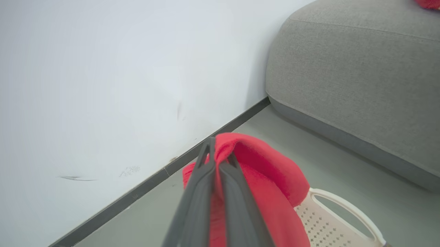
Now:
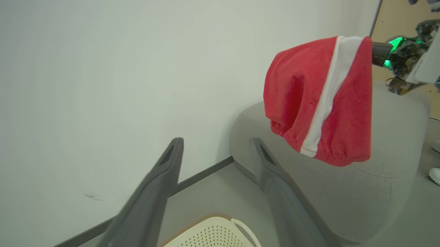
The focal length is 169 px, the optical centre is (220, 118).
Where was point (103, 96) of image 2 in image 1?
out of view
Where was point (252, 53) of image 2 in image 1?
out of view
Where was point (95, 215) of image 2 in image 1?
[93, 199]
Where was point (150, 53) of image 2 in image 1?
out of view
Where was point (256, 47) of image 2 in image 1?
out of view
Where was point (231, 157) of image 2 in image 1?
[266, 98]
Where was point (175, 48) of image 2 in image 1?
out of view
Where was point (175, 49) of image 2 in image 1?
out of view
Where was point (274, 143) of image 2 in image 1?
[366, 54]
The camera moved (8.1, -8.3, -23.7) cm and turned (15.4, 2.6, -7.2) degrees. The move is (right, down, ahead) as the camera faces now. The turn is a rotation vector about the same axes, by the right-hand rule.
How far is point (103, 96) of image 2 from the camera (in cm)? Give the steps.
In image 1: out of view, so can't triangulate
Depth ≈ 42.9 cm
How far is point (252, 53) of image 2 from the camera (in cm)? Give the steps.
In image 1: out of view, so can't triangulate
Depth ≈ 67.9 cm
